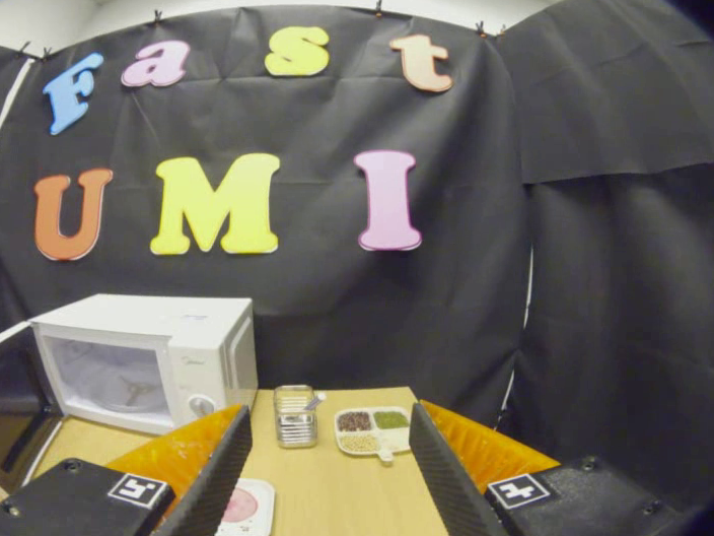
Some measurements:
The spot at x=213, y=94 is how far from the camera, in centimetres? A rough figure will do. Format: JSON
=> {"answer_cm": 74}
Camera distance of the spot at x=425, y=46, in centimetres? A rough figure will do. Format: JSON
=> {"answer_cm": 82}
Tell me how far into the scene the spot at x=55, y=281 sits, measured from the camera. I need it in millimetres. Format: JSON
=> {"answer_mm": 647}
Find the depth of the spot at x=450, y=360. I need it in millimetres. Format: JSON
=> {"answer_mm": 893}
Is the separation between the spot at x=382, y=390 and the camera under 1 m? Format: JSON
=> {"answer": true}
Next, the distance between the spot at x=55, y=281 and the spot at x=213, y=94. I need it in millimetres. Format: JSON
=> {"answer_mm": 778}
